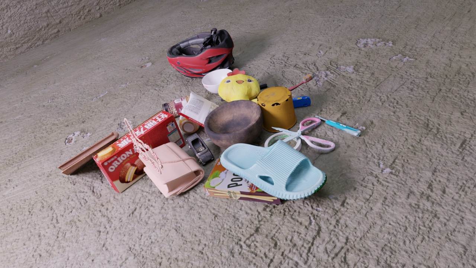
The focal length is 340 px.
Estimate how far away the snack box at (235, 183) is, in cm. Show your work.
Edges: (216, 161), (281, 204)
Actual size ≈ 18.3 cm
Size in the image = sqrt((281 - 216)^2 + (204 - 161)^2) = 78 px
Depth = focal length * actual size / size in the image = 340 * 18.3 / 78 = 79.8 cm
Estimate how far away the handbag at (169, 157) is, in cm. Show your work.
Edges: (125, 118), (184, 191)
Actual size ≈ 23.5 cm
Size in the image = sqrt((184 - 125)^2 + (191 - 118)^2) = 94 px
Depth = focal length * actual size / size in the image = 340 * 23.5 / 94 = 85.0 cm
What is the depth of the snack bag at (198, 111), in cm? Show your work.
Edges: (190, 92), (217, 107)
Actual size ≈ 9.4 cm
Size in the image = sqrt((217 - 190)^2 + (107 - 92)^2) = 31 px
Depth = focal length * actual size / size in the image = 340 * 9.4 / 31 = 103.1 cm
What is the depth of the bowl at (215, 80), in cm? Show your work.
Edges: (226, 68), (211, 92)
Actual size ≈ 10.2 cm
Size in the image = sqrt((226 - 211)^2 + (92 - 68)^2) = 28 px
Depth = focal length * actual size / size in the image = 340 * 10.2 / 28 = 123.9 cm
